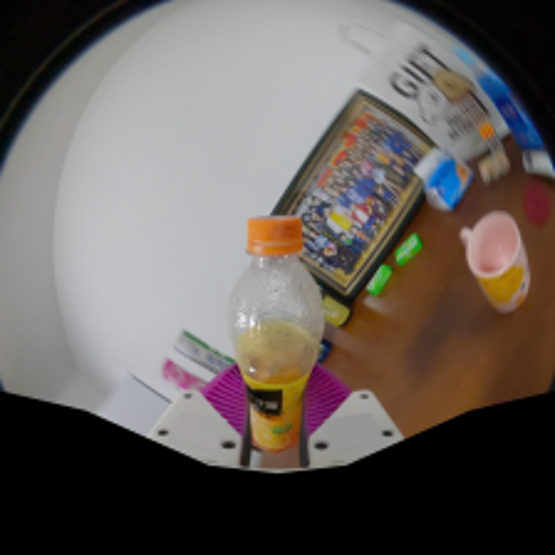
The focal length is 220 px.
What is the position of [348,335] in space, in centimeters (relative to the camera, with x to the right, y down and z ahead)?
(19.3, 16.6, 56.7)

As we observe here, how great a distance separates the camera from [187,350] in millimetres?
541

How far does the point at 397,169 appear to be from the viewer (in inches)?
19.91

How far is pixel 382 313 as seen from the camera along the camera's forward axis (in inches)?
18.55

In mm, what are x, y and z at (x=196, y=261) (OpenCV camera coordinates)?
(-304, -55, 765)

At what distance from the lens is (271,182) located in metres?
0.643

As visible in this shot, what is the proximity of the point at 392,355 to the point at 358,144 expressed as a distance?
1.849 ft

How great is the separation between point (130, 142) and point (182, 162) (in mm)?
324

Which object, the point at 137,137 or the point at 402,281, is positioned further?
the point at 137,137

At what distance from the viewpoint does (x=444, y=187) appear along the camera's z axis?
35.2 centimetres

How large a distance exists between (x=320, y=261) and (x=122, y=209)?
83.9cm

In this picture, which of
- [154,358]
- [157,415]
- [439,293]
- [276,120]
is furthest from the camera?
[157,415]

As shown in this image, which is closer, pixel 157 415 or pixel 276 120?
pixel 276 120

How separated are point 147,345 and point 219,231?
0.777 m

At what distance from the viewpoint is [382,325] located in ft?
1.456

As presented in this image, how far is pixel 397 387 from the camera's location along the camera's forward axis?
0.295 metres

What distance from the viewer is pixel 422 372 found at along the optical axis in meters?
0.263
